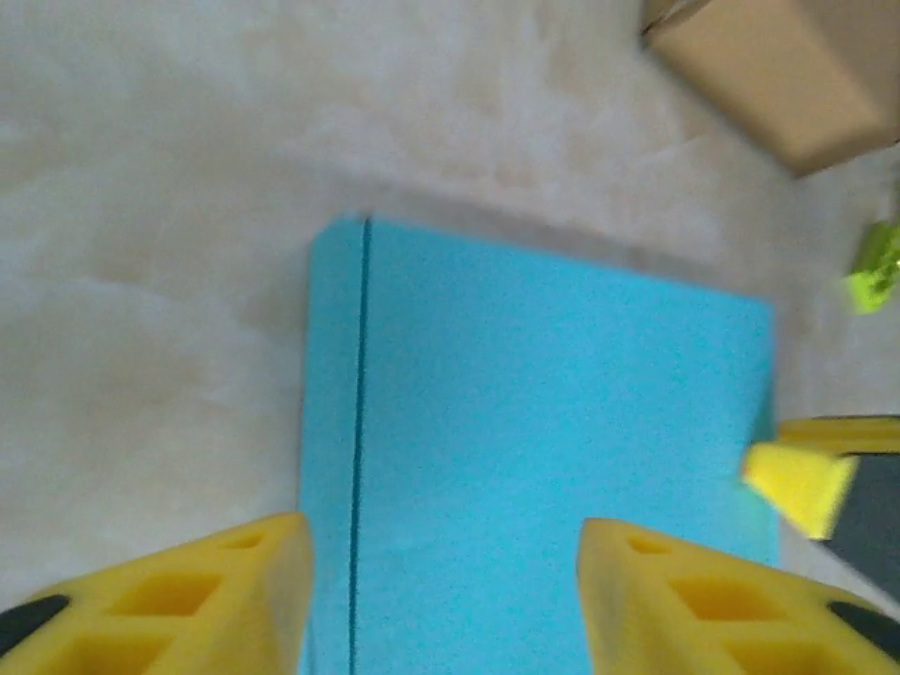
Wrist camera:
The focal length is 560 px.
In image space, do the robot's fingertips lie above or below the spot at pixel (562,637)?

above

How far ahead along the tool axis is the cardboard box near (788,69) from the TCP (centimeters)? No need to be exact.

21 cm

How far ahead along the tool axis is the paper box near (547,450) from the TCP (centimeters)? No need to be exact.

6 cm

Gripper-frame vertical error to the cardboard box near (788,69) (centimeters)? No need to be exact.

7 cm up

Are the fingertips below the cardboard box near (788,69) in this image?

yes

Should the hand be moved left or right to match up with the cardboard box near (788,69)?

right

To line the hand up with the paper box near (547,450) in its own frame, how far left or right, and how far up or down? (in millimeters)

30 mm to the right, 28 mm down

